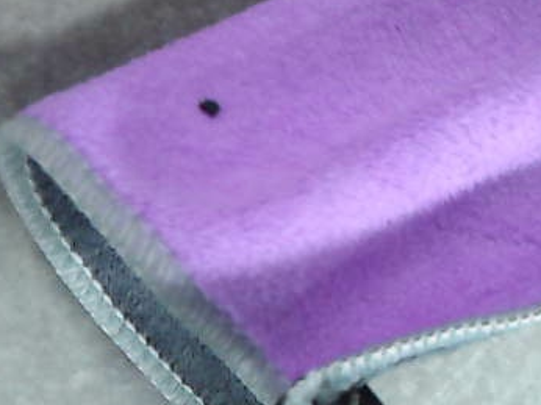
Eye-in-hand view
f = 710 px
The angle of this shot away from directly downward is 35 degrees.
